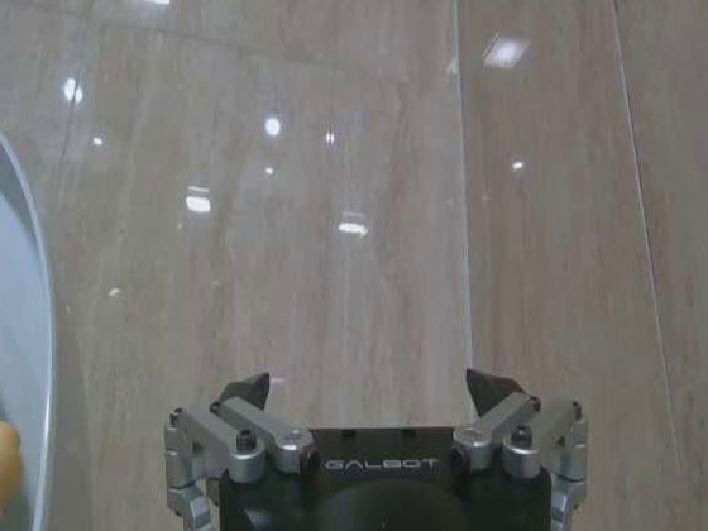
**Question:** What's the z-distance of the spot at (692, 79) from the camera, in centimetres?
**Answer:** roughly 27.4 centimetres

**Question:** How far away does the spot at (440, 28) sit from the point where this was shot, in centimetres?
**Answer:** roughly 61.8 centimetres

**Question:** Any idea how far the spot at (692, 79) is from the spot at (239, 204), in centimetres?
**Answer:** roughly 41.8 centimetres

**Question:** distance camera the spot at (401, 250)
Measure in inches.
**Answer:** roughly 20.2 inches

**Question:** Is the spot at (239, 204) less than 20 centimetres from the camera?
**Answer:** no

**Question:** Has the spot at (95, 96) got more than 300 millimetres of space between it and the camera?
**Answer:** yes

